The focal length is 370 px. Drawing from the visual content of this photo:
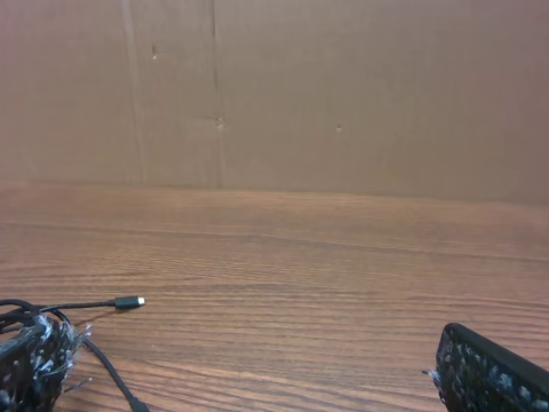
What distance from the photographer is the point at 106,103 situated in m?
0.618

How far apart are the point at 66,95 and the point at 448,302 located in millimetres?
654

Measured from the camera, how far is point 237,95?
0.589 meters

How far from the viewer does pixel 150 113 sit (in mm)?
617

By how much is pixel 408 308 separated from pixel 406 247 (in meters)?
0.120

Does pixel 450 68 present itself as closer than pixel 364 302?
No

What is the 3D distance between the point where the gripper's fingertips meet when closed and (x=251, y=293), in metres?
0.310

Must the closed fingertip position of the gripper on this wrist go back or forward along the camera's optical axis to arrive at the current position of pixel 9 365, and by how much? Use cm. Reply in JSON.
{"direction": "back", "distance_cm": 2.6}

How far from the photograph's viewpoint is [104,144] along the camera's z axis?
65.2 cm

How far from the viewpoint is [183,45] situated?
1.854 feet

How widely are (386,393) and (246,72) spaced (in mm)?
469

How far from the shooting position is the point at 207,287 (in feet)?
1.339

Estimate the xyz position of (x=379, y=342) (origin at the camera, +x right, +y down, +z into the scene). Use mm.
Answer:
(94, 123, 339)

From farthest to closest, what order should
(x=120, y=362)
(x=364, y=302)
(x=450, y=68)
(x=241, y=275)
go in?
(x=450, y=68) > (x=241, y=275) > (x=364, y=302) > (x=120, y=362)

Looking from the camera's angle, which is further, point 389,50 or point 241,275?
point 389,50

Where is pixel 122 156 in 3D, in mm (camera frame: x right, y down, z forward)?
(-274, -90, 656)

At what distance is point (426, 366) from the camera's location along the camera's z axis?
31.5 cm

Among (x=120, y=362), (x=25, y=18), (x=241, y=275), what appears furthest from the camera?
(x=25, y=18)

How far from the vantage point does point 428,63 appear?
0.538 metres

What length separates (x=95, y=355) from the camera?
0.321 metres

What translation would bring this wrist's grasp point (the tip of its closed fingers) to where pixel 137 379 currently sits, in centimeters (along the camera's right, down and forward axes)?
(-10.8, 10.8, 20.5)

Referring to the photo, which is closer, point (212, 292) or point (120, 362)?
point (120, 362)

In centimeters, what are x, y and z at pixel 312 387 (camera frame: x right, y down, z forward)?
(3.0, 14.4, 29.6)

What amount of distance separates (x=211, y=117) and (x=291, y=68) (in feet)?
0.496

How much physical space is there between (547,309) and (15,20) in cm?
82.7

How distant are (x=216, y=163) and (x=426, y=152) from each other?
0.342 metres

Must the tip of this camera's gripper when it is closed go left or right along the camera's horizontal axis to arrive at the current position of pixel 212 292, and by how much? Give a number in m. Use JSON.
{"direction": "left", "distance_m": 0.064}
